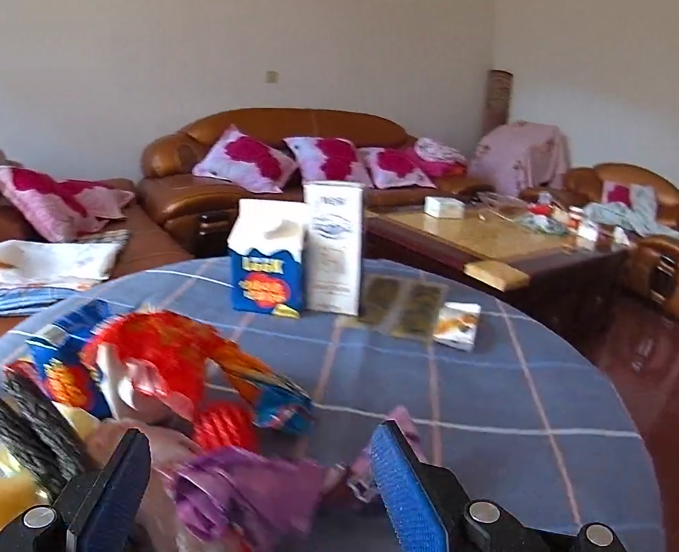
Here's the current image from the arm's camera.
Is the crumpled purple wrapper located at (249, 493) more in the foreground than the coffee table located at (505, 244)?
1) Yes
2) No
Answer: 1)
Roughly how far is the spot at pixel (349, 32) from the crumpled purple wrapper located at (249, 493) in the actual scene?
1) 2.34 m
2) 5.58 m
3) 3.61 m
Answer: 3)
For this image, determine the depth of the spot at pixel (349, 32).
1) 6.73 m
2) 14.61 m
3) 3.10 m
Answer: 3)
